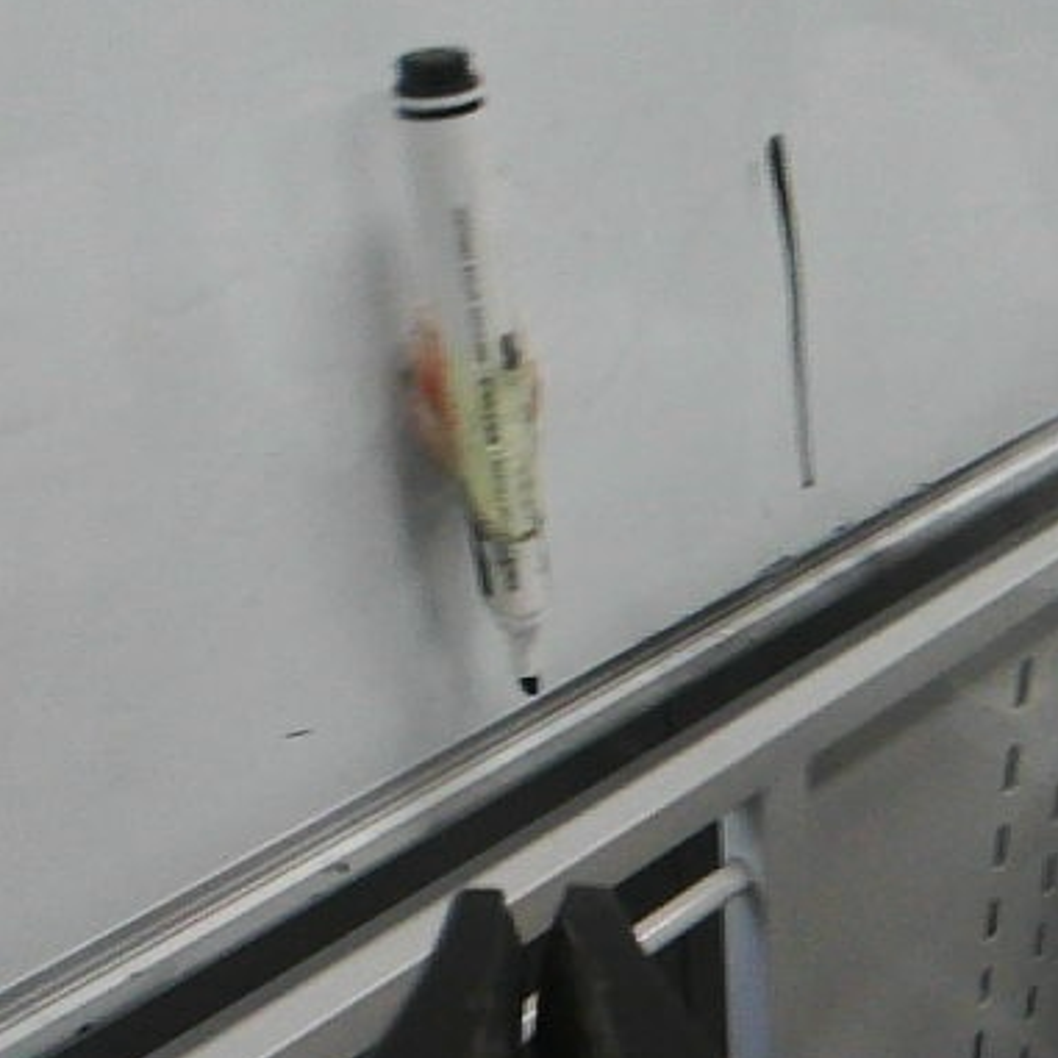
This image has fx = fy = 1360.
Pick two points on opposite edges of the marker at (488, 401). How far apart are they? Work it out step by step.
Actual size ~ 13.5 cm
Edge pixels: (438, 48), (530, 694)
Size in the image = sqrt((530 - 438)**2 + (694 - 48)**2) = 653 px
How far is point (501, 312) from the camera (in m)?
0.257
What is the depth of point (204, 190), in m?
0.237
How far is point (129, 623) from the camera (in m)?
0.264
